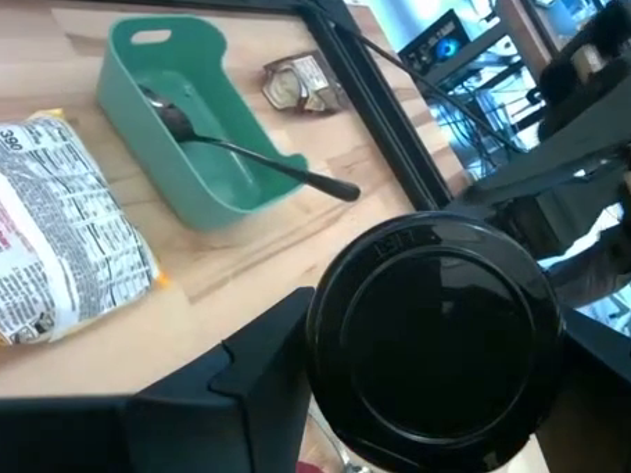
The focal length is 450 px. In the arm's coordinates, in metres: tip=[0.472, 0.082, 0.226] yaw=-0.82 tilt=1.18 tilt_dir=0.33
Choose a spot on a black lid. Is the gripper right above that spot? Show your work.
Black lid: at (433, 328)
Where the gripper would land: (94, 449)
Offset right in the picture ~ -0.018 m, after correcting for the viewing angle (in raw pixels, the point is right of the landing spot)
Offset up in the picture ~ -0.018 m, after correcting for the viewing angle (in raw pixels, the point is above the landing spot)
Picture right, in the arm's axes = (cos(yaw), sin(yaw)) = (cos(-0.82), sin(-0.82)) = (0.682, -0.731)
Picture up, in the arm's axes = (-sin(yaw), cos(yaw)) = (0.731, 0.682)
Move = offset right * picture right + offset up * picture up = -0.018 * (0.682, -0.731) + (-0.018) * (0.731, 0.682) = (-0.025, 0.001) m
Target = tip + move = (0.472, 0.082) + (-0.025, 0.001) = (0.447, 0.083) m
Distance to move = sqrt((-0.025)**2 + 0.001**2) = 0.025 m
Lined up (within 0.02 m)? 0.025 >= 0.02, so no
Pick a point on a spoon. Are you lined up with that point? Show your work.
Spoon: at (334, 187)
Where the gripper would land: (94, 449)
Offset right in the picture ~ 0.083 m
Offset up in the picture ~ 0.187 m
Picture right, in the arm's axes = (cos(yaw), sin(yaw)) = (cos(-0.82), sin(-0.82)) = (0.682, -0.731)
Picture up, in the arm's axes = (-sin(yaw), cos(yaw)) = (0.731, 0.682)
Move = offset right * picture right + offset up * picture up = 0.083 * (0.682, -0.731) + 0.187 * (0.731, 0.682) = (0.193, 0.067) m
Target = tip + move = (0.472, 0.082) + (0.193, 0.067) = (0.665, 0.149) m
Distance to move = sqrt(0.193**2 + 0.067**2) = 0.204 m
Lined up (within 0.02 m)? 0.204 >= 0.02, so no
